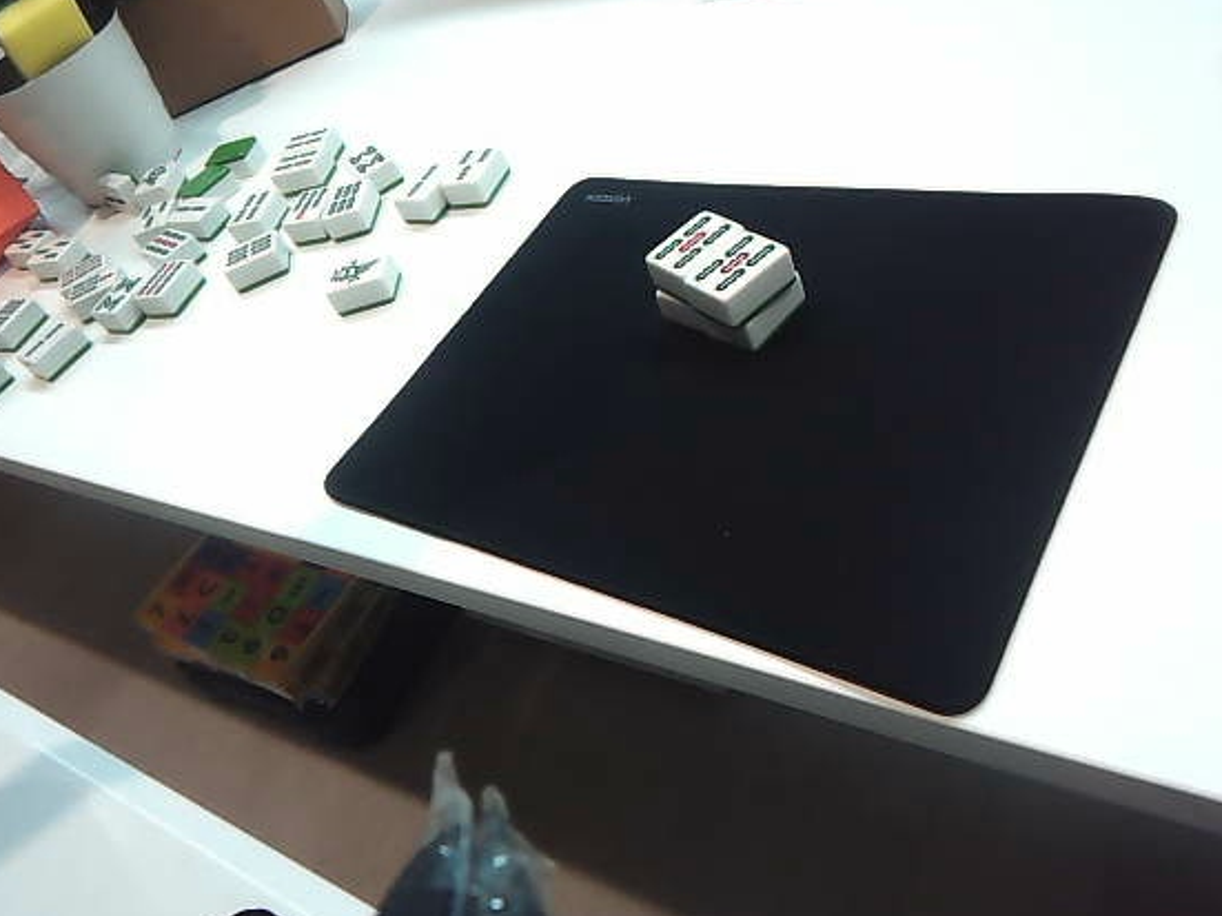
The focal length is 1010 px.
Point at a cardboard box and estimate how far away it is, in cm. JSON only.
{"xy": [240, 1], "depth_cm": 103.0}
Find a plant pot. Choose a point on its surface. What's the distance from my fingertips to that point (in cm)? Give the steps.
Where the fingertips would meet: at (472, 822), depth ≈ 9.6 cm
Plant pot: at (94, 120), depth ≈ 93.4 cm
Ahead = object depth - fingertip depth = 93.4 - 9.6 = 83.8 cm
Right of the fingertips ≈ -42.7 cm
Down from the fingertips ≈ -32.1 cm
Distance = sqrt(ahead^2 + right^2 + down^2) = sqrt(83.8^2 + (-42.7)^2 + (-32.1)^2) = 99.4 cm
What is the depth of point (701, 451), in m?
0.479
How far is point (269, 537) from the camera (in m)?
0.569
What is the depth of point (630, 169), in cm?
68.4
